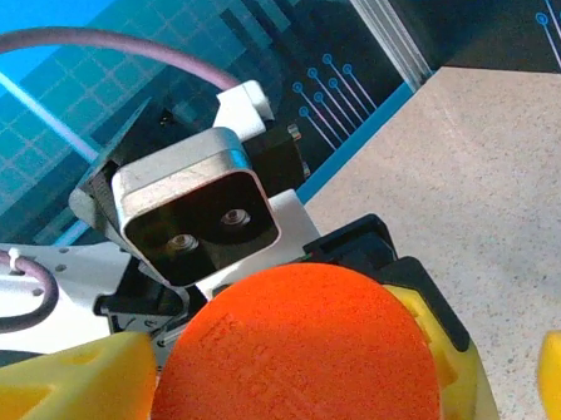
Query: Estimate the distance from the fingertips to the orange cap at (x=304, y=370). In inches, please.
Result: The distance separating the orange cap at (x=304, y=370) from the fingertips is 0.5 inches.
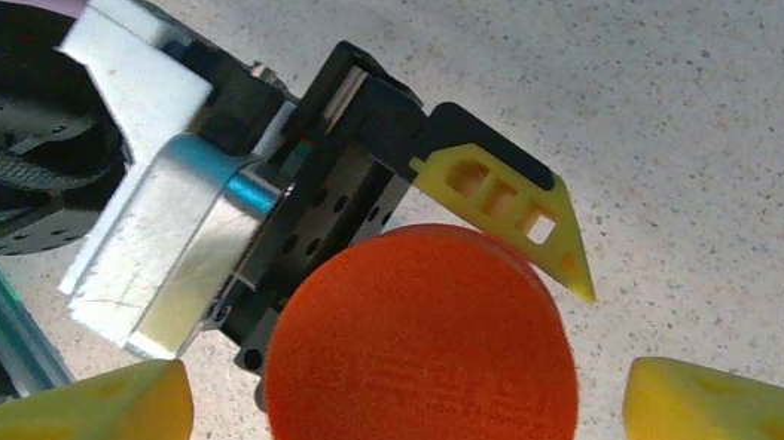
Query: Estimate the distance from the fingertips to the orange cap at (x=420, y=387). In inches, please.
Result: The distance separating the orange cap at (x=420, y=387) from the fingertips is 0.3 inches.
